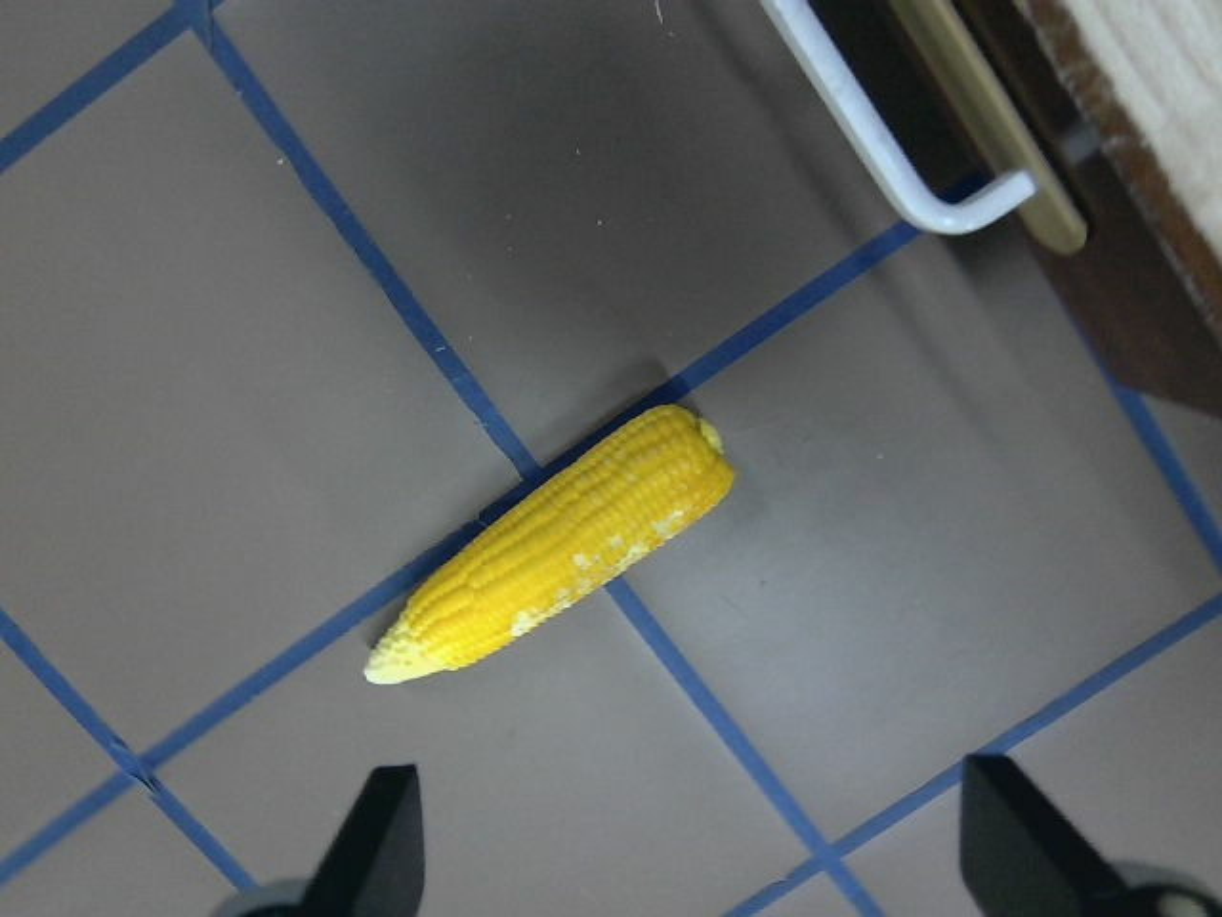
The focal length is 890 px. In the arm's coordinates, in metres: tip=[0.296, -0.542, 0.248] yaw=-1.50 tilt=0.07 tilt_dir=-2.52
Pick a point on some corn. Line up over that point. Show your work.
Corn: at (655, 476)
Going straight down, the gripper lands at: (633, 523)
Offset right in the picture ≈ 0.009 m
Offset up in the picture ≈ 0.018 m
Picture right, in the arm's axes = (cos(yaw), sin(yaw)) = (cos(-1.50), sin(-1.50)) = (0.071, -0.997)
Picture up, in the arm's axes = (-sin(yaw), cos(yaw)) = (0.997, 0.071)
Move = offset right × picture right + offset up × picture up = 0.009 × (0.071, -0.997) + 0.018 × (0.997, 0.071) = (0.019, -0.008) m
Goal = tip + move = (0.296, -0.542) + (0.019, -0.008) = (0.315, -0.550) m
Length of the move = √(0.019² + (-0.008)²) = 0.021 m
Lined up already (within 0.02 m)? 0.021 ≥ 0.02, so no
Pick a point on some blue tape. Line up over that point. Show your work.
Blue tape: at (159, 29)
Going straight down, the gripper lands at: (633, 523)
Offset right in the picture ≈ -0.185 m
Offset up in the picture ≈ 0.201 m
Picture right, in the arm's axes = (cos(yaw), sin(yaw)) = (cos(-1.50), sin(-1.50)) = (0.071, -0.997)
Picture up, in the arm's axes = (-sin(yaw), cos(yaw)) = (0.997, 0.071)
Move = offset right × picture right + offset up × picture up = -0.185 × (0.071, -0.997) + 0.201 × (0.997, 0.071) = (0.187, 0.199) m
Goal = tip + move = (0.296, -0.542) + (0.187, 0.199) = (0.483, -0.343) m
Length of the move = √(0.187² + 0.199²) = 0.273 m
Lined up already (within 0.02 m)? 0.273 ≥ 0.02, so no
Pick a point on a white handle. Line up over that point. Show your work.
White handle: at (940, 220)
Going straight down, the gripper lands at: (633, 523)
Offset right in the picture ≈ 0.081 m
Offset up in the picture ≈ 0.106 m
Picture right, in the arm's axes = (cos(yaw), sin(yaw)) = (cos(-1.50), sin(-1.50)) = (0.071, -0.997)
Picture up, in the arm's axes = (-sin(yaw), cos(yaw)) = (0.997, 0.071)
Move = offset right × picture right + offset up × picture up = 0.081 × (0.071, -0.997) + 0.106 × (0.997, 0.071) = (0.111, -0.073) m
Goal = tip + move = (0.296, -0.542) + (0.111, -0.073) = (0.407, -0.615) m
Length of the move = √(0.111² + (-0.073)²) = 0.133 m
Lined up already (within 0.02 m)? 0.133 ≥ 0.02, so no
